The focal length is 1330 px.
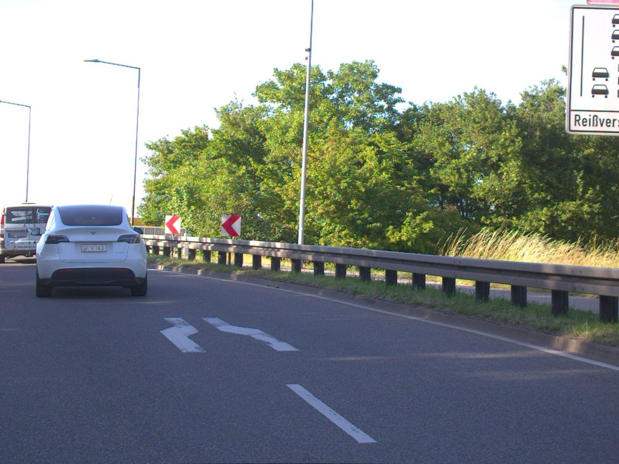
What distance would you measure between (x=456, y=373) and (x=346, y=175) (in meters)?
37.4

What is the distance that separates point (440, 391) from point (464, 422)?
1557 mm

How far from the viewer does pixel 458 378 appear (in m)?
12.1

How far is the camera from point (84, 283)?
22.0 meters

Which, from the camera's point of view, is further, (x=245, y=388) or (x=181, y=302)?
(x=181, y=302)

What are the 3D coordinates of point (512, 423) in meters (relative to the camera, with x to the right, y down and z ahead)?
(1.44, 1.36, 9.47)

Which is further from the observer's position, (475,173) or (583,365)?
(475,173)

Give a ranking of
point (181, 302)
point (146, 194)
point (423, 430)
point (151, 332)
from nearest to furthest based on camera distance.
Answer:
point (423, 430), point (151, 332), point (181, 302), point (146, 194)

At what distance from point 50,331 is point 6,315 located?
2802 mm

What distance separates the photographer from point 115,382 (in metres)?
11.7

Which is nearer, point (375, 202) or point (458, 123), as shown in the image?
point (375, 202)

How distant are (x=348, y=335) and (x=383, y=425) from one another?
22.5 ft

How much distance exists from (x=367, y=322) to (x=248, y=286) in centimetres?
906

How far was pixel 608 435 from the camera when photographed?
29.5ft

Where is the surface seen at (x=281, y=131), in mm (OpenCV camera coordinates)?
(-1237, -4454, 59066)

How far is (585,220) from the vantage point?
57.2m

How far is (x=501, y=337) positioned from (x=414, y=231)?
3347cm

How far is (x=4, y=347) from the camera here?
14.8 m

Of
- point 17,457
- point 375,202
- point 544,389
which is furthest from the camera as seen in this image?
point 375,202

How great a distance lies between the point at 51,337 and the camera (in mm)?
15930

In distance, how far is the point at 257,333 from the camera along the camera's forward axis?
16.7m

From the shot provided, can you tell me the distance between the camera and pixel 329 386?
11.6m

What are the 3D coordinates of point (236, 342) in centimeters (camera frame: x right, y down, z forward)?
(-85, 127, 1542)
